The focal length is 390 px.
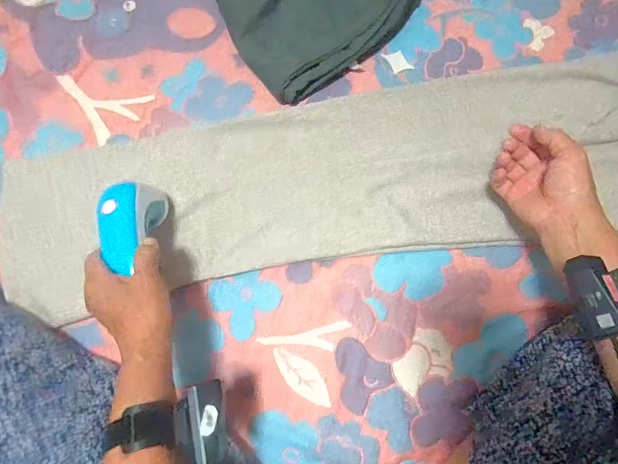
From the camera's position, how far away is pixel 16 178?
0.548 metres

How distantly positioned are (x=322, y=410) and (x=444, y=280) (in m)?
0.220

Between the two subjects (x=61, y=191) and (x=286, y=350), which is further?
(x=61, y=191)

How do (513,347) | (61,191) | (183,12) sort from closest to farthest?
(513,347)
(61,191)
(183,12)

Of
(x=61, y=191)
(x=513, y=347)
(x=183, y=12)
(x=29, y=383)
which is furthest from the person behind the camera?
(x=183, y=12)

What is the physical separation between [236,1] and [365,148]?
0.950ft

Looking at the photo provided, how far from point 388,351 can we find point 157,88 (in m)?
0.501

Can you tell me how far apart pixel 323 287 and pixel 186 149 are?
0.894 ft

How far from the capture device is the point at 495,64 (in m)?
0.584

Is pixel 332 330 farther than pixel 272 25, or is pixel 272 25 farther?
pixel 272 25

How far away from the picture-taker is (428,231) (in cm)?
50.4

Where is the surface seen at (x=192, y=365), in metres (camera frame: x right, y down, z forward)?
(-0.139, 0.162, 0.478)

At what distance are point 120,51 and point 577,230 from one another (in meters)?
0.658

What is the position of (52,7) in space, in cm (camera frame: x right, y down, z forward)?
(-39.0, -34.3, 63.1)

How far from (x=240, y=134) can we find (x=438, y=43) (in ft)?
1.094

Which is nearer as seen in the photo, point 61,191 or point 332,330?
point 332,330

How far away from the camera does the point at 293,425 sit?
1.480 feet

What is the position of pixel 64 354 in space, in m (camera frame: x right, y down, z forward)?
(-0.279, 0.142, 0.464)

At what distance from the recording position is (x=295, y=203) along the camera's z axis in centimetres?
53.0

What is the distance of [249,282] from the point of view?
1.667 feet

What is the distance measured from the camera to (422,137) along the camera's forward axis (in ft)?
1.780

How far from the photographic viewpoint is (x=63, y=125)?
58.1 centimetres

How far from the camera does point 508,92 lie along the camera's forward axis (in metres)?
0.547
